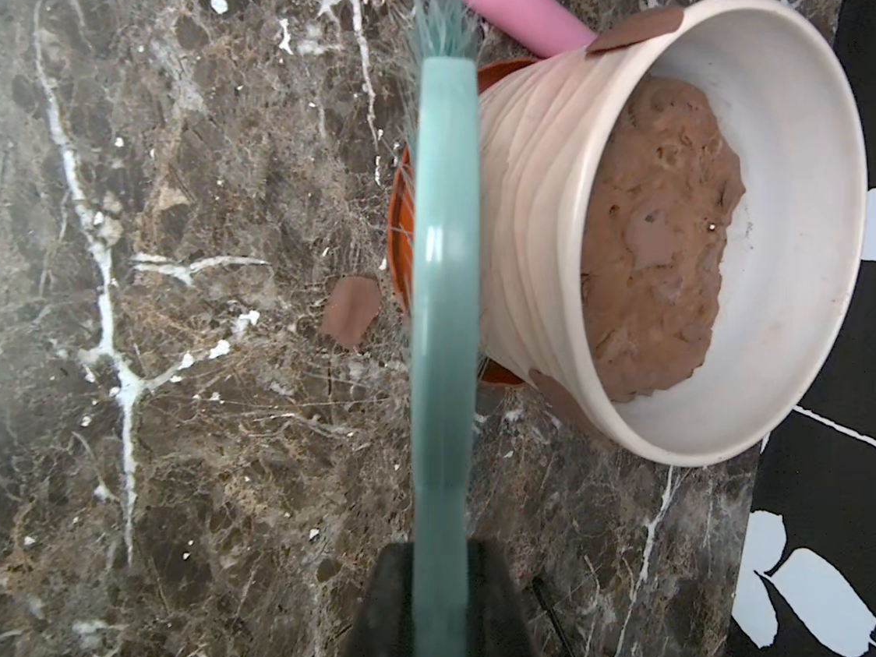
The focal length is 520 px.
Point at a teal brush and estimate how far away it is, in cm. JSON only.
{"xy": [437, 305], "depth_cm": 7.7}
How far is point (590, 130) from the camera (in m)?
0.199
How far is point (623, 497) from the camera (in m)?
0.482
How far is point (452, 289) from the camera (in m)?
0.077
